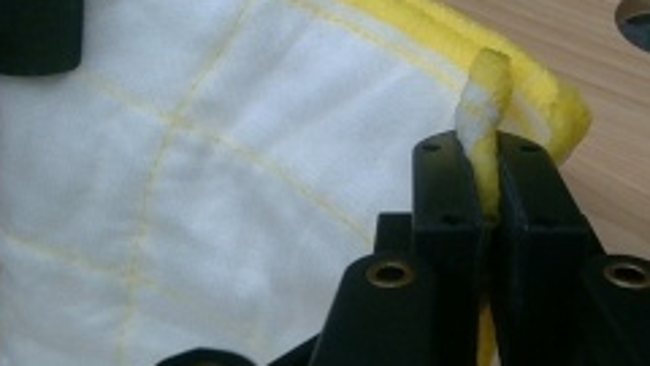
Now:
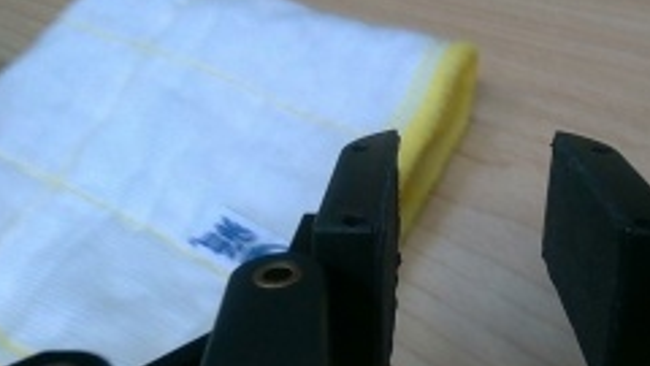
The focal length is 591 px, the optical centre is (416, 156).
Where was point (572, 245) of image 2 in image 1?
on the gripper
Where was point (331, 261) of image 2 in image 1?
on the gripper
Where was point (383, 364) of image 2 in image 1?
on the gripper
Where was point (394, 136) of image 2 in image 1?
on the gripper
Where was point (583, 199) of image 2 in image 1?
on the gripper
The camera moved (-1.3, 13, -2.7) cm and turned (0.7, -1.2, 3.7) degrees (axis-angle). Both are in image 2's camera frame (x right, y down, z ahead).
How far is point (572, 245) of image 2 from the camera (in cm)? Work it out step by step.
Match in image 1: it moves with the camera, so can't triangulate
Estimated depth ~ 8.8 cm
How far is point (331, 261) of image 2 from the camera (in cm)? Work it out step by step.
Match in image 1: it moves with the camera, so can't triangulate
Estimated depth ~ 7.3 cm
